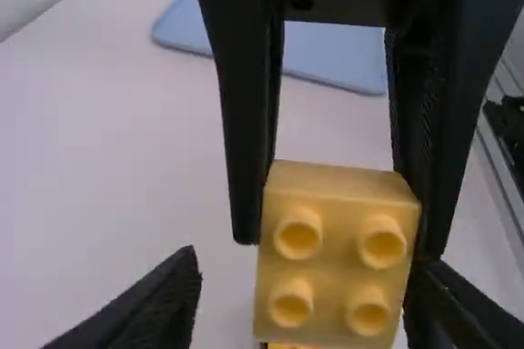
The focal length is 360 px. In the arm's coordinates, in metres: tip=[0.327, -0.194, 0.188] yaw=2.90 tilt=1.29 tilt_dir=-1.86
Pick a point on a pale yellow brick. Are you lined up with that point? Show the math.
Pale yellow brick: at (338, 268)
Going straight down, the gripper lands at: (300, 263)
Gap right in the picture: about 0.005 m
Gap up in the picture: about -0.012 m
Picture right, in the arm's axes = (cos(yaw), sin(yaw)) = (cos(2.90), sin(2.90)) = (-0.971, 0.239)
Picture up, in the arm's axes = (-sin(yaw), cos(yaw)) = (-0.239, -0.971)
Move = gap right * picture right + gap up * picture up = 0.005 * (-0.971, 0.239) + (-0.012) * (-0.239, -0.971) = (-0.002, 0.013) m
Goal = tip + move = (0.327, -0.194) + (-0.002, 0.013) = (0.325, -0.181) m
Distance to move = sqrt((-0.002)^2 + 0.013^2) = 0.013 m
Lined up (within 0.02 m)? 0.013 < 0.02, so yes
